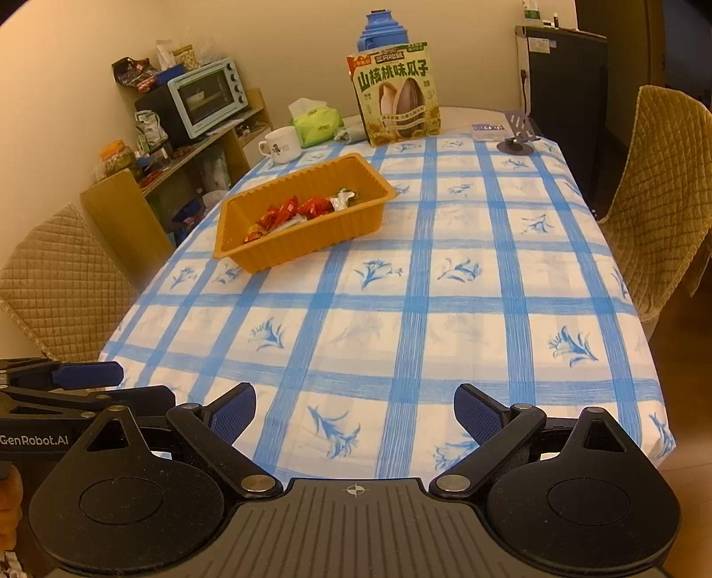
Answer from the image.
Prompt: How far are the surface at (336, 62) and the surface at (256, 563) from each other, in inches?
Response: Roughly 63.7 inches

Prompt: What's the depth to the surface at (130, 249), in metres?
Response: Roughly 1.087 metres

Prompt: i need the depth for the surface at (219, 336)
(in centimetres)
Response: Roughly 42.0 centimetres

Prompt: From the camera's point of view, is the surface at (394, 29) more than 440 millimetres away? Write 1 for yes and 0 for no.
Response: 1

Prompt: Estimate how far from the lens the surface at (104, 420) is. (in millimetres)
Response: Roughly 67 millimetres

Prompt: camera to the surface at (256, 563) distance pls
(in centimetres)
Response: Roughly 3.7 centimetres

